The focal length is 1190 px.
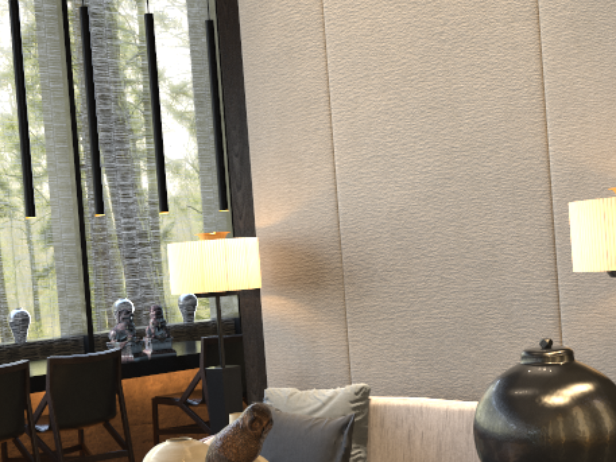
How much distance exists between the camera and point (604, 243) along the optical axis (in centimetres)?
350

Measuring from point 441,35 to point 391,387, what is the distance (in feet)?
4.37

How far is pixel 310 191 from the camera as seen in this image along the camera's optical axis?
16.1ft

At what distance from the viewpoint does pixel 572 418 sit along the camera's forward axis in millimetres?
2305

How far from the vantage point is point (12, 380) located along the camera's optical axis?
5.69 m

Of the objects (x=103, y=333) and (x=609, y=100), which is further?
(x=103, y=333)

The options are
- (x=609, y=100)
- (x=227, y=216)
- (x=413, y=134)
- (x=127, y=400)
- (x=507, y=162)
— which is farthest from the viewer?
(x=227, y=216)

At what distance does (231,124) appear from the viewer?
517 centimetres

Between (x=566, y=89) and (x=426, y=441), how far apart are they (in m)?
1.27

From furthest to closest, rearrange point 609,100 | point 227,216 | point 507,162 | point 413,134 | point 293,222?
point 227,216 > point 293,222 > point 413,134 > point 507,162 > point 609,100

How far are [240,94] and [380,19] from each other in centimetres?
81

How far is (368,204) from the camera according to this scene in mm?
4684

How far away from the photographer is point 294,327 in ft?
16.3

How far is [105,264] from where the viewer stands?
24632mm

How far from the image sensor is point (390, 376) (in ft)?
15.2

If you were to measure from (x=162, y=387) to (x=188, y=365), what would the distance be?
0.37 m

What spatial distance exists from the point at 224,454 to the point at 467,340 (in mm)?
1449

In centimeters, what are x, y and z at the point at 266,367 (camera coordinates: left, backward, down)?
(18, -511, 59)

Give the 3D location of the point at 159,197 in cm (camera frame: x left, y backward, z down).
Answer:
(94, -752, -21)

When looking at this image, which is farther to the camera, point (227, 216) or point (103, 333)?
point (227, 216)

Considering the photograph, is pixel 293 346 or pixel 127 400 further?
pixel 127 400

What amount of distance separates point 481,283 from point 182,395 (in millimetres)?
2842

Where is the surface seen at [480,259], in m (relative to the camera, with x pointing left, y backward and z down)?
(-0.61, -4.34, 0.10)
